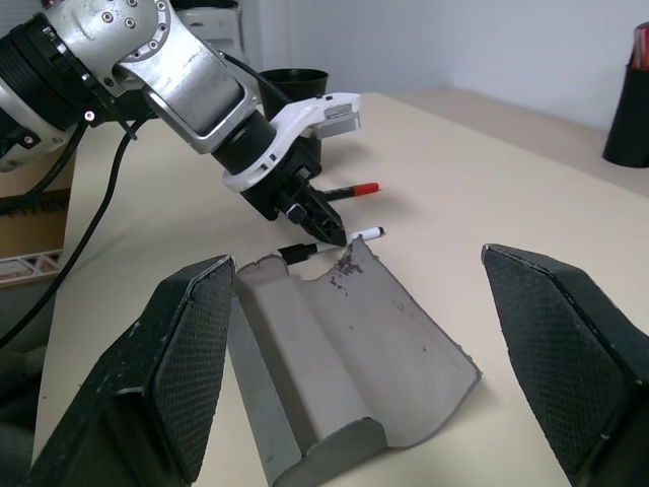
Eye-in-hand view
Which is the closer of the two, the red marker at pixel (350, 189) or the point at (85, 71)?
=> The point at (85, 71).
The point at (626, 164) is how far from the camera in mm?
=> 521 millimetres.
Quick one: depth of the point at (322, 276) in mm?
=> 315 millimetres.
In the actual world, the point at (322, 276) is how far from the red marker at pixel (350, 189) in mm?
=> 151 millimetres.
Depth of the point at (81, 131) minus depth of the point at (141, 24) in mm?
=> 39 millimetres.
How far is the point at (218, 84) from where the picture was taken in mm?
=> 256 millimetres.
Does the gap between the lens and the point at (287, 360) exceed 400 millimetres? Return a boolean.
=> False
